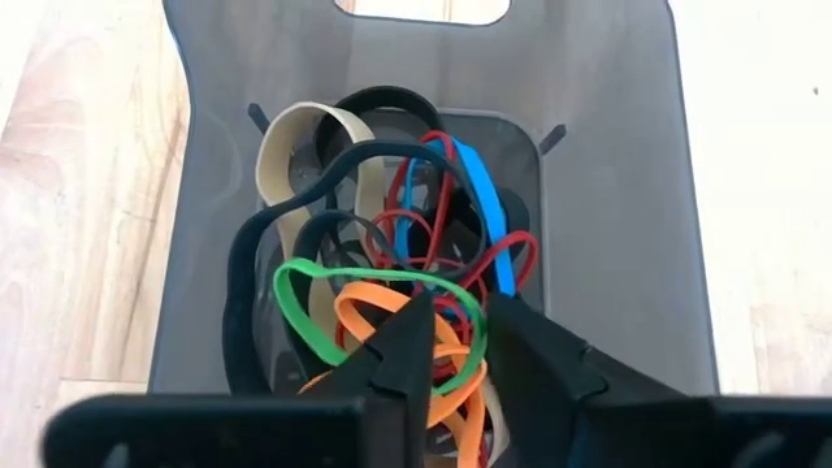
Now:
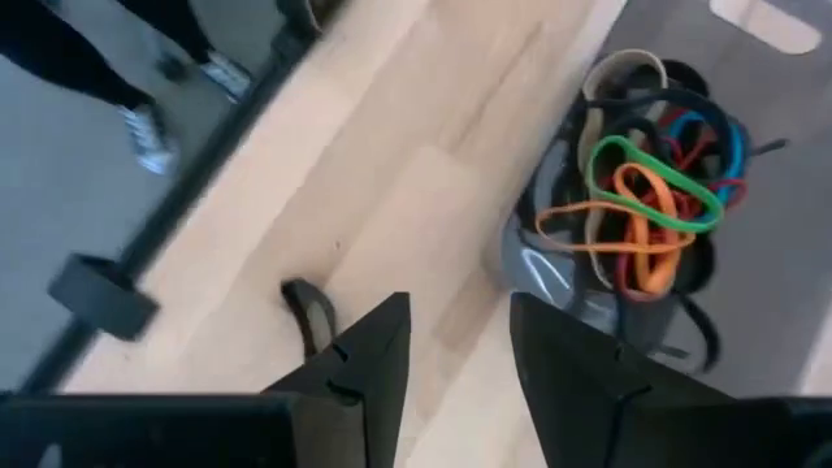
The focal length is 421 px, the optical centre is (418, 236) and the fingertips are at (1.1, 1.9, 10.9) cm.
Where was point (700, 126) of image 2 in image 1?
[430, 175]
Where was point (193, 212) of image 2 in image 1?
out of view
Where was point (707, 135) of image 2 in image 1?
[448, 186]
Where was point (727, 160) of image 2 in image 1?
[479, 219]
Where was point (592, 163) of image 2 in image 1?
[297, 312]
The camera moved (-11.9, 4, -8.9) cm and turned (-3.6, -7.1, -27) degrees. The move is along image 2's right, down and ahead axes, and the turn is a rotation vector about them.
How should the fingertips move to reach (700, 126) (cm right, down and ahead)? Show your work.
In image 1: (430, 175)
Lens distortion: small
Without the rotation = (430, 175) rotated by (3.6, 7.1, 27) degrees = (515, 172)
Disparity in x = 515 - 700 = -185 px
Pixels from centre = 515 - 418 = 97 px
Depth = (focal length * move right - pixels from centre * move ahead) / disparity = (421 * (-11.9) - 97 * (-8.9)) / (-185) = (-5009.9 - (-863.3)) / (-185) = -4146.6 / (-185) = 22.4 cm
Right of the camera ~ 15.2 cm
Down from the camera ~ -5.9 cm
Offset = (right, down, depth) - fingertips = (15.2, -5.9, 22.4) - (1.1, 1.9, 10.9) = (14.1, -7.8, 11.5) cm
Is that point where the fingertips would close? no
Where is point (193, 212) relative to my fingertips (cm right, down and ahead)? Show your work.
In image 1: out of view, so can't triangulate
Estimated depth ~ 25.0 cm
Right of the camera = (x - centre x) * depth / focal length = (193 - 418) * 25.0 / 421 = -13.4 cm
Down from the camera = (y - centre y) * depth / focal length = (212 - 236) * 25.0 / 421 = -1.4 cm
Offset = (right, down, depth) - fingertips = (-13.4, -1.4, 25.0) - (1.1, 1.9, 10.9) = (-14.5, -3.3, 14.1) cm
Is that point where the fingertips would close? no
